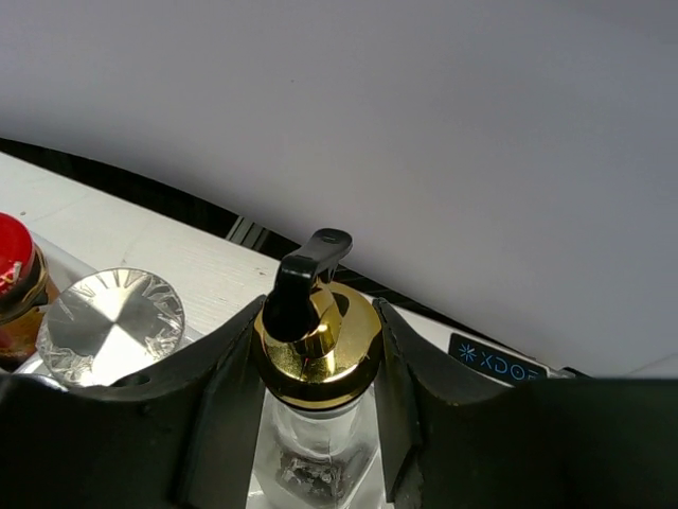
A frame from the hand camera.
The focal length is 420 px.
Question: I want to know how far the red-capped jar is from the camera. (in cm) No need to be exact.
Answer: The distance from the camera to the red-capped jar is 25 centimetres.

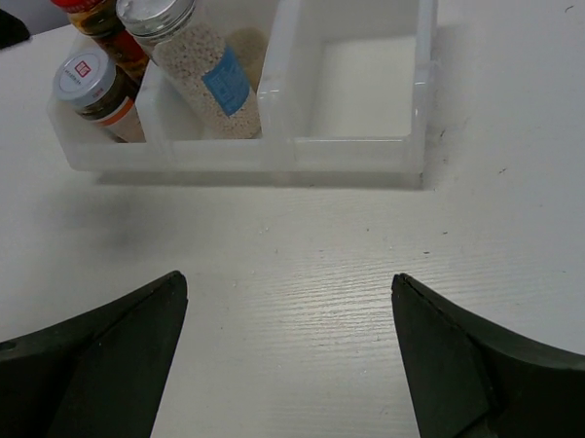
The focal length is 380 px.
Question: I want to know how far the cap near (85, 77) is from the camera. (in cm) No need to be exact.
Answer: The distance from the camera to the cap near (85, 77) is 34 centimetres.

